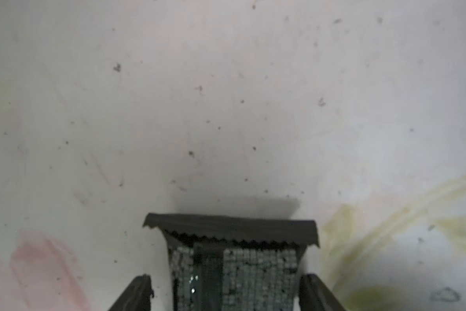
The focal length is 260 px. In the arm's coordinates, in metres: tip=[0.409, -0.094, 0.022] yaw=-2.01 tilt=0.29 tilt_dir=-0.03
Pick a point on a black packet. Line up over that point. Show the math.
Black packet: at (233, 238)
Going straight down, the gripper lands at: (225, 290)
Offset right in the picture ≈ 0.003 m
Offset up in the picture ≈ 0.025 m
Picture right, in the arm's axes = (cos(yaw), sin(yaw)) = (cos(-2.01), sin(-2.01)) = (-0.425, -0.905)
Picture up, in the arm's axes = (-sin(yaw), cos(yaw)) = (0.905, -0.425)
Move = offset right × picture right + offset up × picture up = 0.003 × (-0.425, -0.905) + 0.025 × (0.905, -0.425) = (0.021, -0.013) m
Goal = tip + move = (0.409, -0.094) + (0.021, -0.013) = (0.430, -0.107) m
Length of the move = √(0.021² + (-0.013)²) = 0.025 m
Lined up before the move (within 0.02 m)? 0.025 ≥ 0.02, so no
